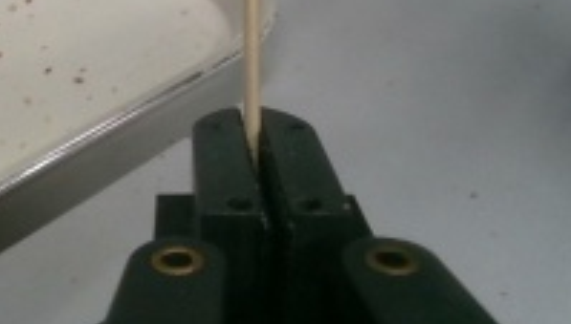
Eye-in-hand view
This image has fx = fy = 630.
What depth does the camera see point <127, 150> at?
16cm
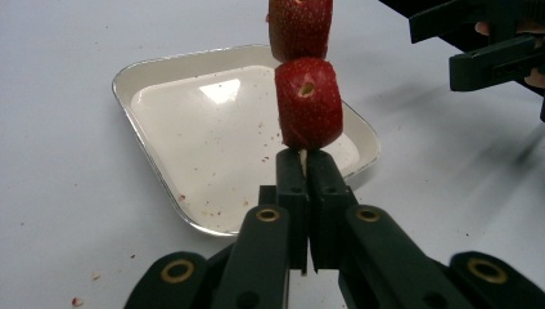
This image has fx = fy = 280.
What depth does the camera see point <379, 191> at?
20cm
